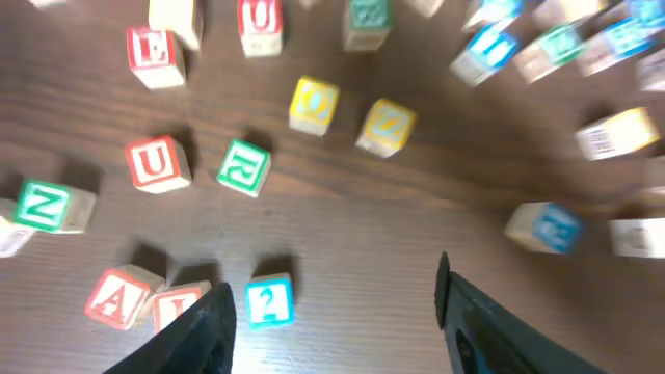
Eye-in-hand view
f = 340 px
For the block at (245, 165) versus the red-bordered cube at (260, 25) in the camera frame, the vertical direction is down.
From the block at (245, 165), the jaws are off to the right as seen in the photo.
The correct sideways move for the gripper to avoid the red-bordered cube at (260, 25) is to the right.
